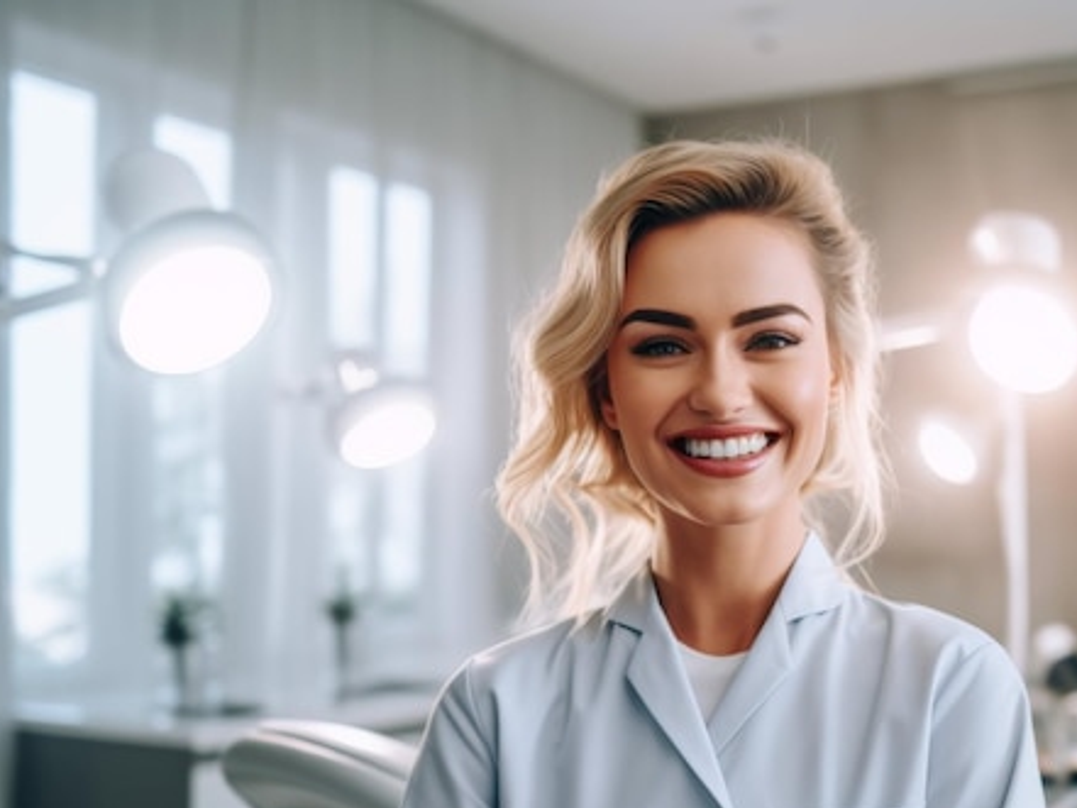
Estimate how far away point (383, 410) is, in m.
2.188
